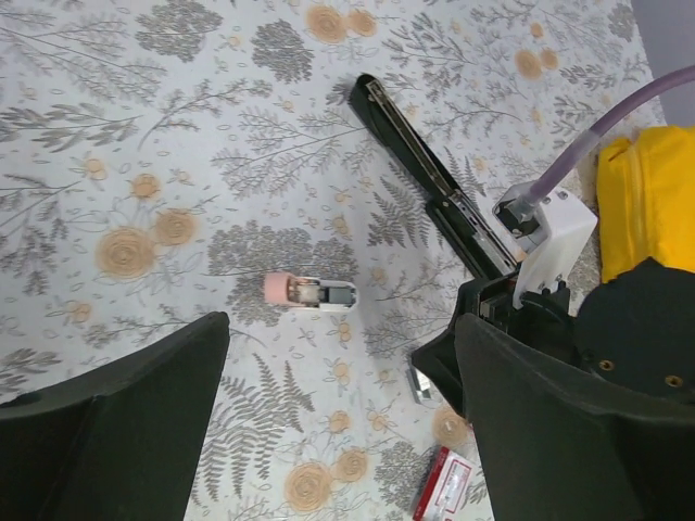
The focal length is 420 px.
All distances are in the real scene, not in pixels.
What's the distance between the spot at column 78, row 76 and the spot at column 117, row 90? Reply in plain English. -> 2.8 cm
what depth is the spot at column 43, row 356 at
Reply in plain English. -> 29.2 cm from the camera.
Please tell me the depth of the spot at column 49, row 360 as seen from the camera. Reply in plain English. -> That's 29.2 cm.
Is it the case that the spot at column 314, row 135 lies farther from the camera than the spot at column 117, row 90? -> Yes.
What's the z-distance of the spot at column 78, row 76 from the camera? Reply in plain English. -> 32.3 cm or so.
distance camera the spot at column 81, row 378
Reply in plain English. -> Maybe 8.5 cm.
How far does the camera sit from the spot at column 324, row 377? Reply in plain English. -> It's roughly 36.6 cm from the lens.
